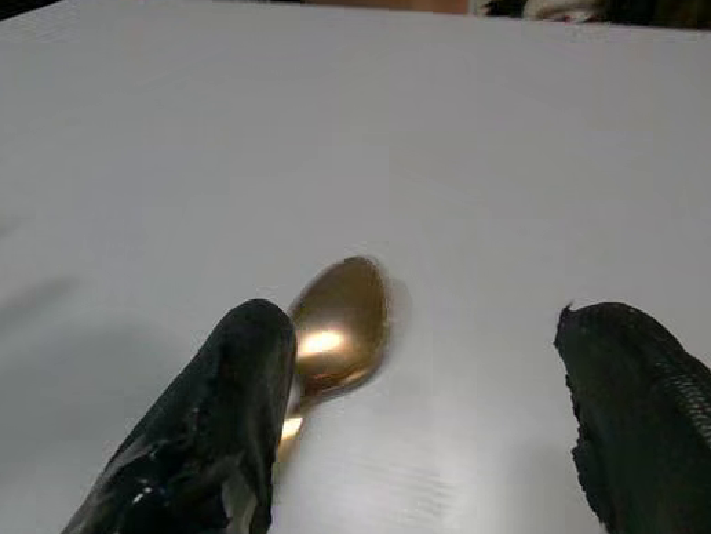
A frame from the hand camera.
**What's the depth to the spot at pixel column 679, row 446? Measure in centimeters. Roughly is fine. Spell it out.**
seven centimetres

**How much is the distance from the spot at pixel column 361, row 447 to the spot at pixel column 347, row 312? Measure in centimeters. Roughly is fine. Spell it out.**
five centimetres

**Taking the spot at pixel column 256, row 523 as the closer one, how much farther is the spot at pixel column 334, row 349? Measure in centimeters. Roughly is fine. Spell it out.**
thirteen centimetres

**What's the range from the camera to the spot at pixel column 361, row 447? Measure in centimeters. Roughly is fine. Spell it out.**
eighteen centimetres

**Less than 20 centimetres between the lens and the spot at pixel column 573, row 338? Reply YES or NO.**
YES

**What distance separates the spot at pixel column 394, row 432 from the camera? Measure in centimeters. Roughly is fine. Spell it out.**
nineteen centimetres

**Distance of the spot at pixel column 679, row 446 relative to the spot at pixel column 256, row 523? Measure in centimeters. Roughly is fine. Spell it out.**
five centimetres

